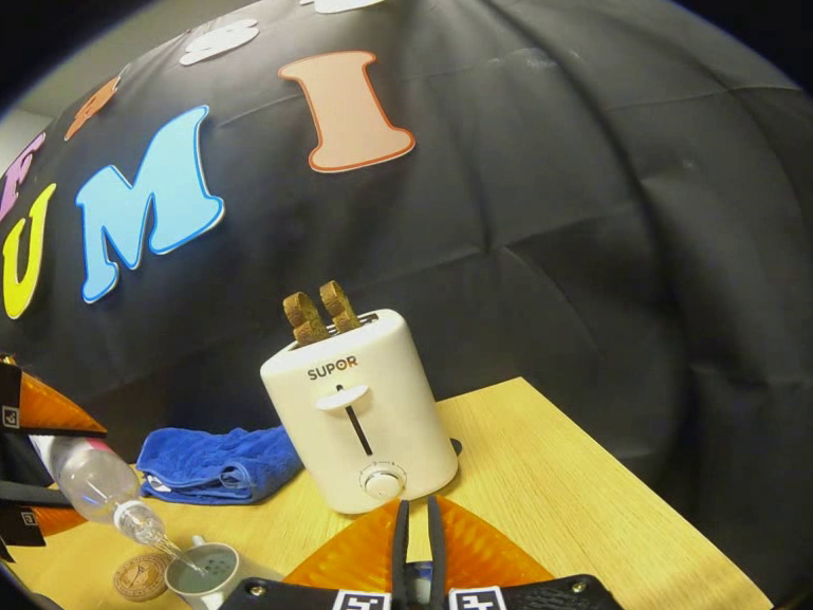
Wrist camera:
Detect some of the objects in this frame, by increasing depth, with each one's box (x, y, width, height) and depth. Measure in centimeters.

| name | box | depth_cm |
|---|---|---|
| white toaster | [260, 309, 198, 205] | 23.1 |
| blue towel | [137, 427, 164, 77] | 30.3 |

